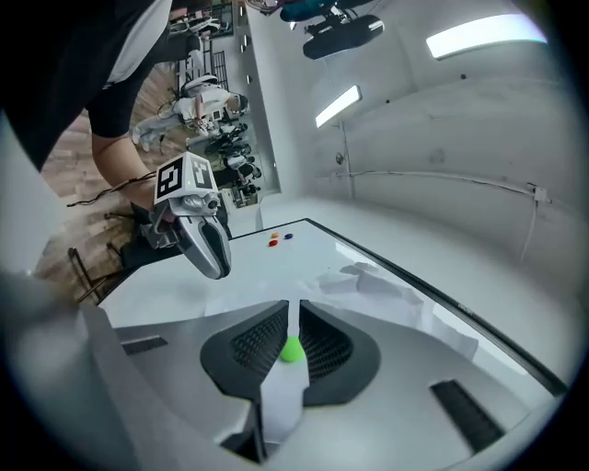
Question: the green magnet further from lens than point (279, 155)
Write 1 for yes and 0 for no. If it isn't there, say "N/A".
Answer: 0

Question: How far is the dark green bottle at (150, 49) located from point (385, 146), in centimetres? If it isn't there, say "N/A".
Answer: N/A

